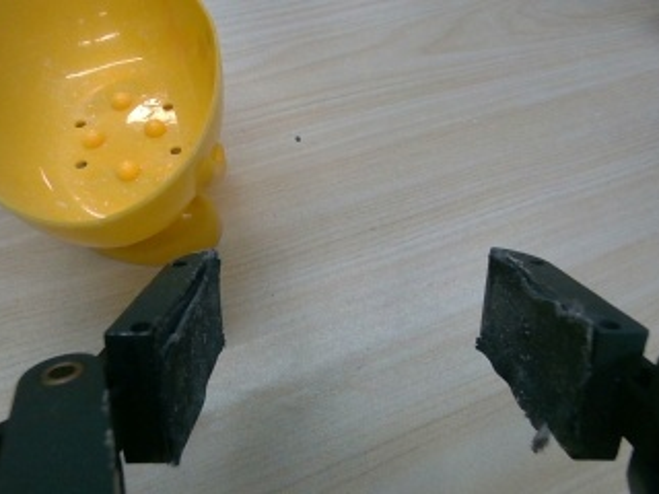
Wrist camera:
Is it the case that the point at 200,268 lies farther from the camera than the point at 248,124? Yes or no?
no
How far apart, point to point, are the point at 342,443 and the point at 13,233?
It's about 0.141 m.
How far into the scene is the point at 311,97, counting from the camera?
It's about 0.219 m away.
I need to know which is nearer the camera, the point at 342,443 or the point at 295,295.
The point at 342,443.
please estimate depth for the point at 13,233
That's 0.164 m.
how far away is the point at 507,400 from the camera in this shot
The depth is 0.139 m.
